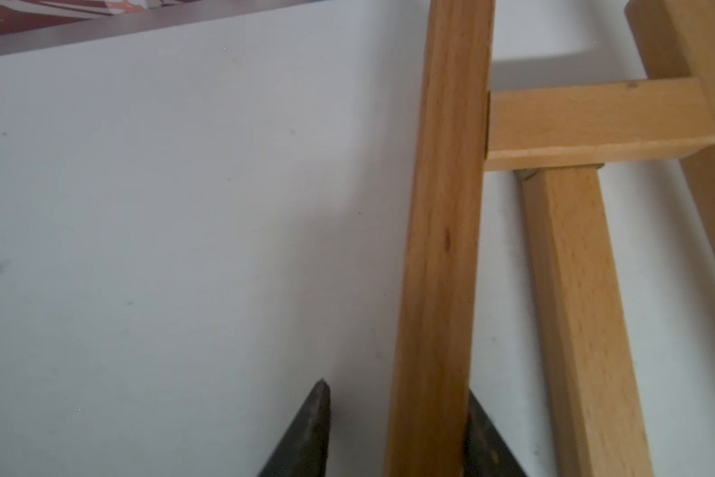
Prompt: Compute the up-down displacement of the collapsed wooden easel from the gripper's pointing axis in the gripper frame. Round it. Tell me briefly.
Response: It's 0.07 meters up.

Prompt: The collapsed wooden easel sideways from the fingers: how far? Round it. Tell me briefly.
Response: Looks like 0.09 meters right.

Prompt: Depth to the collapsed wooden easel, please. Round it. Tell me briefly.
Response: Somewhere near 0.09 meters.

